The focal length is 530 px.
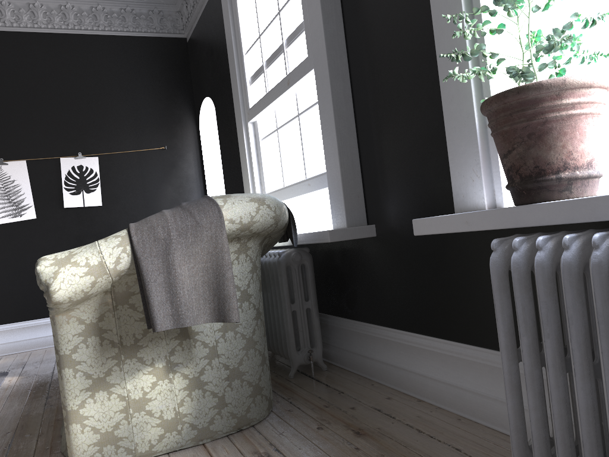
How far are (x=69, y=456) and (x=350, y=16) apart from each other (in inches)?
103

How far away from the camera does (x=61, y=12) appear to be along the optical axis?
5.98m

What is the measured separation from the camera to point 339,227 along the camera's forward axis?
3073 mm

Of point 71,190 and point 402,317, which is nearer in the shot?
point 402,317

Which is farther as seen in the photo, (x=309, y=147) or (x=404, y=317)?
(x=309, y=147)

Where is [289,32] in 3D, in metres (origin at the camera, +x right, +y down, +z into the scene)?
(-0.10, -1.38, 3.53)

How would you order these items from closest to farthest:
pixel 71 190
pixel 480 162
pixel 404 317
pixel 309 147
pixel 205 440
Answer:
pixel 480 162 < pixel 205 440 < pixel 404 317 < pixel 309 147 < pixel 71 190

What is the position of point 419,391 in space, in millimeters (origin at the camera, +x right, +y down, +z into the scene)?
(584, 775, 2677)

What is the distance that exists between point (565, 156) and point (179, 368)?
5.83ft

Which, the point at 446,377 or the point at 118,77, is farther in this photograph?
the point at 118,77

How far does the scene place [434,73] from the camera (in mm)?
2360

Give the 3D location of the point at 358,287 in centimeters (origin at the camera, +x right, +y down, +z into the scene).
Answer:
(33, 29, 324)

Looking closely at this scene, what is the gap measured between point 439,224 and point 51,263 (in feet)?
4.94

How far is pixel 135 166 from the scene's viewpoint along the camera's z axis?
6295 mm

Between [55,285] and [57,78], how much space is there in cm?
483

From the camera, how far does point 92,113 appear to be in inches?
241

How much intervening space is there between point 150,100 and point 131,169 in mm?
881

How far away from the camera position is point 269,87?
157 inches

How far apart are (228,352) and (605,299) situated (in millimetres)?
1683

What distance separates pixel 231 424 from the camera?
8.17ft

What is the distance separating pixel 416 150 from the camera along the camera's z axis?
2548mm

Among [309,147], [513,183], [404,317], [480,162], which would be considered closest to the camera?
[513,183]

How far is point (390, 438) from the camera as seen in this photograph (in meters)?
2.25
